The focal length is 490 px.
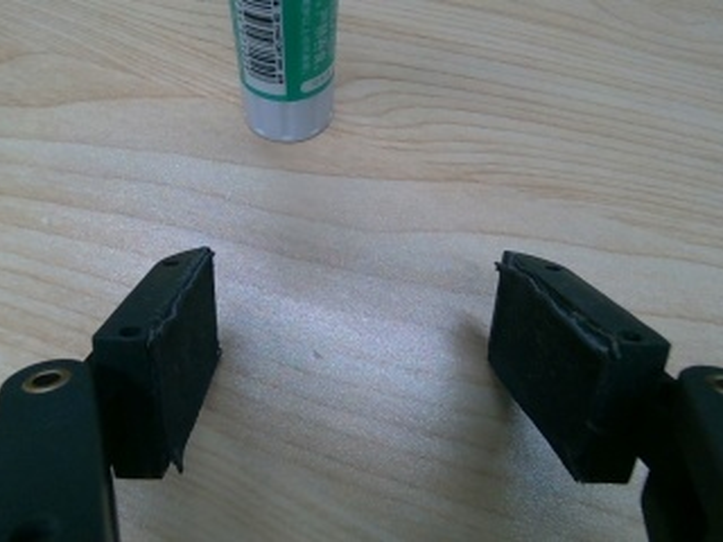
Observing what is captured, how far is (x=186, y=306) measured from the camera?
0.245 ft

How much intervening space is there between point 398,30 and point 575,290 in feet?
0.393

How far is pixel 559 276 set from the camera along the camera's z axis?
0.083 metres

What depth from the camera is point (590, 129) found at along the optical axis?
5.82 inches

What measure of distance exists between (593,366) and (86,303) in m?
0.101

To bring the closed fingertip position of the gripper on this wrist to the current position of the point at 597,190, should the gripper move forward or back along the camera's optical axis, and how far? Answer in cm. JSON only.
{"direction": "forward", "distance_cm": 2.4}

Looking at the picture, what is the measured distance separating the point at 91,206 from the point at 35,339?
1.44 inches

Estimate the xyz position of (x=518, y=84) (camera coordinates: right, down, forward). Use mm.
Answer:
(47, -57, 154)

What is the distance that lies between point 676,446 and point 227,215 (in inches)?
3.91

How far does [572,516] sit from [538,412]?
0.101ft

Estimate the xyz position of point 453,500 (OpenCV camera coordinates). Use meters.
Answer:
(0.017, 0.044, 0.095)

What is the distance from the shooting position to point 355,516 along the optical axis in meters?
0.092

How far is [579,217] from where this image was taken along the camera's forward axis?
0.132 metres

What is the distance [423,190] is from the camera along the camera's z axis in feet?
0.431

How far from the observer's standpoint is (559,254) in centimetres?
12.6

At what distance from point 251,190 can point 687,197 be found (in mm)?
116

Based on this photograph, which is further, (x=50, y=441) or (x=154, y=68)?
(x=154, y=68)

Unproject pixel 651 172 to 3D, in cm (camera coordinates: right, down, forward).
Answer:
(7.9, -2.7, 14.2)

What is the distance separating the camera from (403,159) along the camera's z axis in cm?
13.6

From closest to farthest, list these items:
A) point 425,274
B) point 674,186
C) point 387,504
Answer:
point 387,504, point 425,274, point 674,186

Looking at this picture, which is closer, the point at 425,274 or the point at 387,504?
the point at 387,504

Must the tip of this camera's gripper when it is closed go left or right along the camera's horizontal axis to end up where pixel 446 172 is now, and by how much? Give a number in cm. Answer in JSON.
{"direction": "right", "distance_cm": 2.4}

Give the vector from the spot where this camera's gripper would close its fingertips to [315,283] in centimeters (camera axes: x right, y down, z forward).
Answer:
(-0.9, -0.4, 0.2)

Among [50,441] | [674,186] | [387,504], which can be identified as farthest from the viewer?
[674,186]

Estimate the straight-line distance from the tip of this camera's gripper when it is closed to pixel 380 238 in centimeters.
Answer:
1.9

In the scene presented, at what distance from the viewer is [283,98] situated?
0.122 metres
